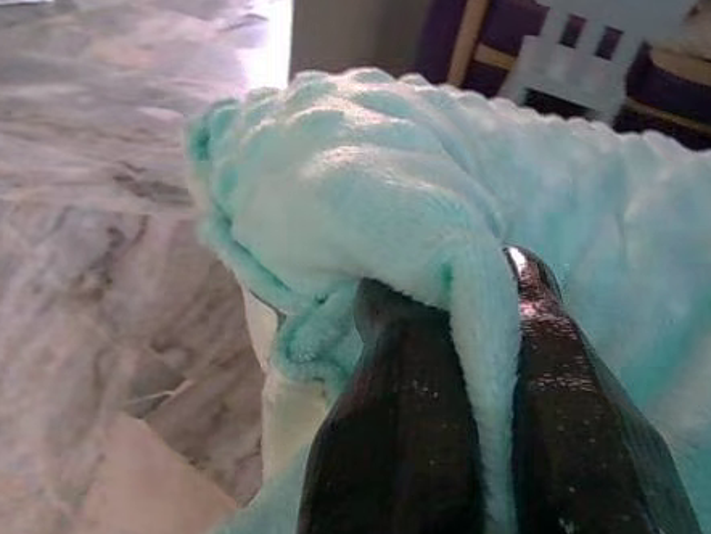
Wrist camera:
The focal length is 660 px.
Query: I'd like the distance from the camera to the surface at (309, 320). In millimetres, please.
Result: About 114 mm
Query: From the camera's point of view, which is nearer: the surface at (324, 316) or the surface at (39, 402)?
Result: The surface at (324, 316)
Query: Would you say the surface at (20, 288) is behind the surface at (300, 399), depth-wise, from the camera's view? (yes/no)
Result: Yes
